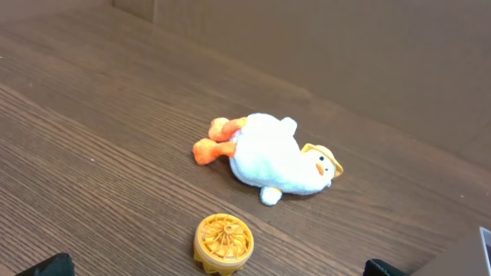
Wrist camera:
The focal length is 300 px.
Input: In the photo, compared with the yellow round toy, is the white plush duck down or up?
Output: up
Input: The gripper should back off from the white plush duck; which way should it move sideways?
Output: left
